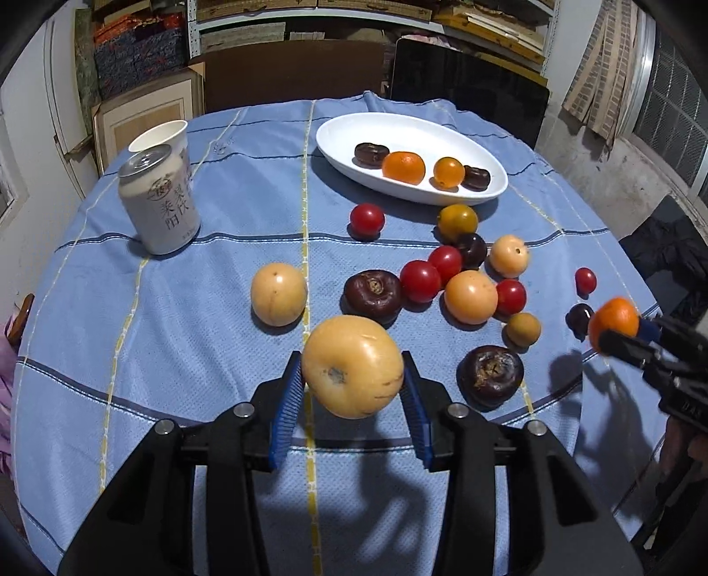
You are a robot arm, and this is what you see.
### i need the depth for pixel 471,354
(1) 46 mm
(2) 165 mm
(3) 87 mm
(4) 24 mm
(2)

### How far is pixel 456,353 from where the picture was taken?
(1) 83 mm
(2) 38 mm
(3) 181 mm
(3)

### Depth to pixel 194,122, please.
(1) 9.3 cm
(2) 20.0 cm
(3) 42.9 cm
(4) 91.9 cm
(3)

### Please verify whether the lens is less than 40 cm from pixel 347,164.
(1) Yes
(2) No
(1)

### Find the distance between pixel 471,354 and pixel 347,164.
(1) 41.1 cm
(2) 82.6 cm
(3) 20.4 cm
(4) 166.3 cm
(3)

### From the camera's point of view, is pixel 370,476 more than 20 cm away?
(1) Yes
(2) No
(2)

